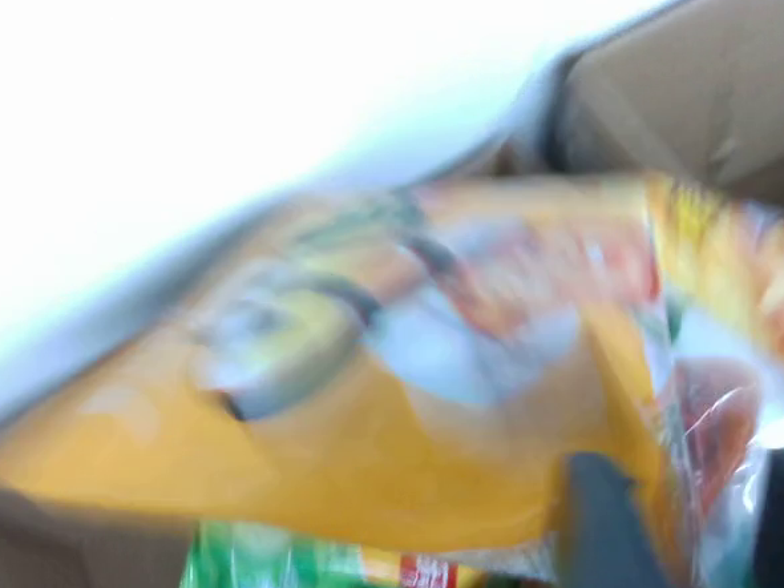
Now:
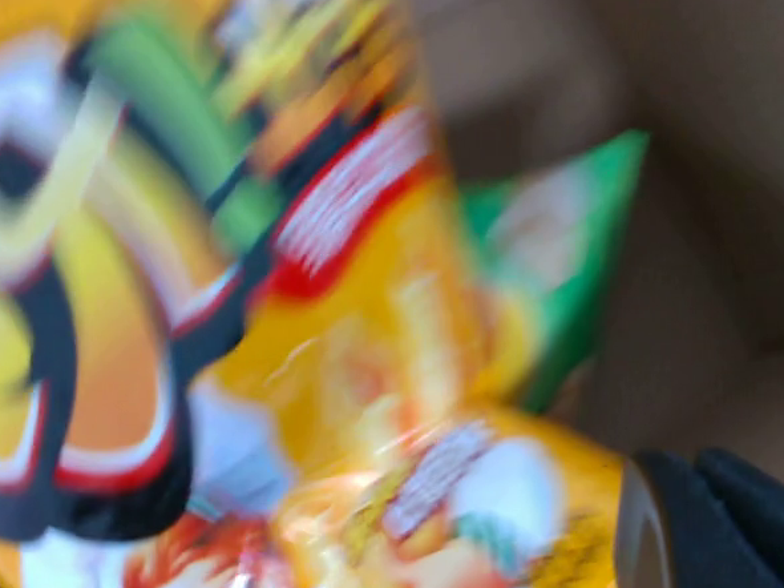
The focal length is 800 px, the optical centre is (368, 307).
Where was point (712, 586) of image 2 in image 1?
on the gripper
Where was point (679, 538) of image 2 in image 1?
on the gripper
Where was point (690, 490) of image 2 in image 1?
on the gripper
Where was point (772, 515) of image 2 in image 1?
on the gripper
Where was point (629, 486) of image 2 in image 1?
on the gripper
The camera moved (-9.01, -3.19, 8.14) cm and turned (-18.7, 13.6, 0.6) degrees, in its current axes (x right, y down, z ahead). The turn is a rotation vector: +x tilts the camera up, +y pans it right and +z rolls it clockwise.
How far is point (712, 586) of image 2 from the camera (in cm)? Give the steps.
In image 1: it moves with the camera, so can't triangulate
Depth ≈ 7.7 cm
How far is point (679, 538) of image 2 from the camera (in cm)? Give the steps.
In image 1: it moves with the camera, so can't triangulate
Depth ≈ 8.7 cm
